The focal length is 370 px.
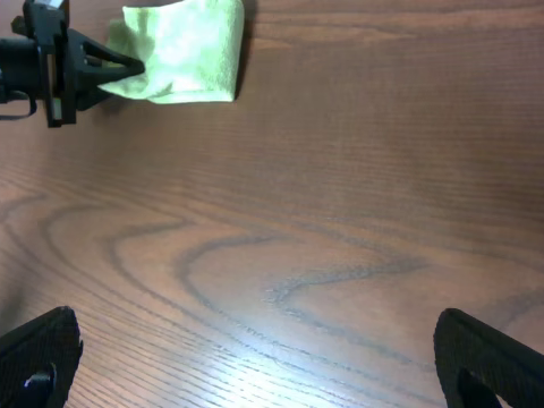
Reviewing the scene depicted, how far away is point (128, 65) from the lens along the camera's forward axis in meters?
0.362

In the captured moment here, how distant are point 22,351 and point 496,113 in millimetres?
294

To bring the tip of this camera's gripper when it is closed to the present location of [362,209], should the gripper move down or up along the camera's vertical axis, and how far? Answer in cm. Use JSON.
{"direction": "up", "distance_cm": 3.1}

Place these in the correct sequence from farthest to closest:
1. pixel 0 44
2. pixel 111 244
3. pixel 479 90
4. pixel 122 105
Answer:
pixel 122 105
pixel 111 244
pixel 0 44
pixel 479 90

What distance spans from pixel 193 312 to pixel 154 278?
0.175 ft

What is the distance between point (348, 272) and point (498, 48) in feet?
0.637

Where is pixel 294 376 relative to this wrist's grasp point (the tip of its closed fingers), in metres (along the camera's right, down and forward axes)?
(0.021, 0.090, 0.172)

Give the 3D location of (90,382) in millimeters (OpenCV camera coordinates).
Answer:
(-170, 167, 333)

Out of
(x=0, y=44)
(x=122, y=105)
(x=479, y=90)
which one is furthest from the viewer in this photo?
(x=122, y=105)

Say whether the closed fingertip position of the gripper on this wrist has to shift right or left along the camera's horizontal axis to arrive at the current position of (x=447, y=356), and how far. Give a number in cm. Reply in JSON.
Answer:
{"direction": "right", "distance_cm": 4.8}

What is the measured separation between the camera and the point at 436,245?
9.99 inches

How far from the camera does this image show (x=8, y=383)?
0.223 ft

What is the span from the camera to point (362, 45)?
0.314m

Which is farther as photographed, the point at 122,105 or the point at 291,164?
the point at 122,105

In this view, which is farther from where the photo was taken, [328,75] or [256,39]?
[256,39]

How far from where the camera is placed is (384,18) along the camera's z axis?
12.28 inches

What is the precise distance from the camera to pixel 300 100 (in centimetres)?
32.3

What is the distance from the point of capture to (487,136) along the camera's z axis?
0.259 m

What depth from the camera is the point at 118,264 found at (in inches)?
14.02

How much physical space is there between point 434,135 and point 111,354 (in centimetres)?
33.3

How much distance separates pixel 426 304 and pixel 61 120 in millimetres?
358

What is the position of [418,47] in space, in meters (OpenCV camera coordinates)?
(0.115, -0.124, 0.294)

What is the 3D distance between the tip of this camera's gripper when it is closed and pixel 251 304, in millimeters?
204

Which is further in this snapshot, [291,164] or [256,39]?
[256,39]

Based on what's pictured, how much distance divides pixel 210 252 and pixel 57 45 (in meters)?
0.226

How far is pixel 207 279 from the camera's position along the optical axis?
0.314 metres

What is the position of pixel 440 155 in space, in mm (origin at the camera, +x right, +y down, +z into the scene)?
(119, -34, 267)
